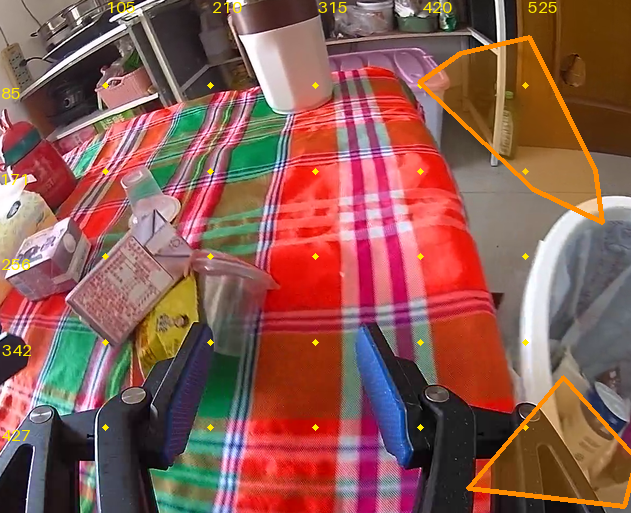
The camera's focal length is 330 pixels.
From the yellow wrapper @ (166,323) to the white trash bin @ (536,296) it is 0.186 m.
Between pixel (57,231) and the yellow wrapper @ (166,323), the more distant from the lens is pixel (57,231).
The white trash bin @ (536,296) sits 0.139 m from the camera.
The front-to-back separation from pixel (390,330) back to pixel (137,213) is 0.088 m.
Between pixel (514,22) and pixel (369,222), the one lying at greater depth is pixel (514,22).
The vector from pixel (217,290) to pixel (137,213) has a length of 0.147 m.
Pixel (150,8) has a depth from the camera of 0.676 m.
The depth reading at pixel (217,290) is 0.146 m.
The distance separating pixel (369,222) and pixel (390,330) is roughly 0.071 m.
